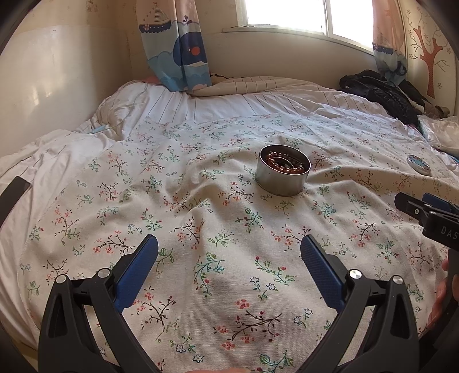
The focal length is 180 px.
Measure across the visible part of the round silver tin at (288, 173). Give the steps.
Physical size ≈ 9.0 cm
Opposite edges: (258, 161), (306, 180)
Size in pixels = √((306 - 258)² + (180 - 161)²) = 52 px
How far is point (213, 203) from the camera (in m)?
0.275
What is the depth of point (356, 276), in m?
0.056
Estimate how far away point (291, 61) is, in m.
0.886
